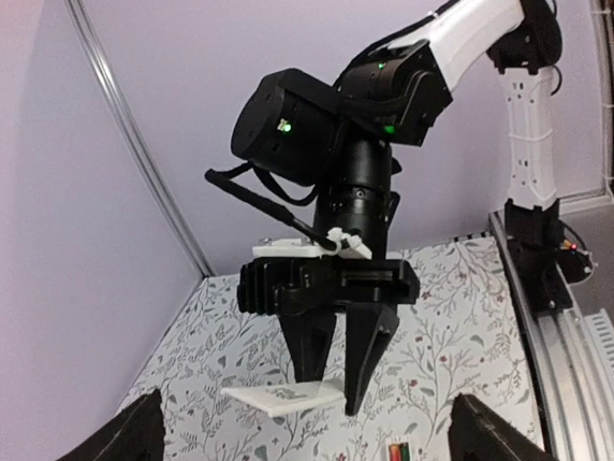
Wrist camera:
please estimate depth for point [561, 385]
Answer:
35.7 cm
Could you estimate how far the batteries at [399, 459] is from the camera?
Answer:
36.0 cm
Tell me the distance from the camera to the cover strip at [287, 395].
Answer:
16.9 cm
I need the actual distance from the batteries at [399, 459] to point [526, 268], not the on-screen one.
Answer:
35.5 cm
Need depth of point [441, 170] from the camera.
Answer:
70.6 cm
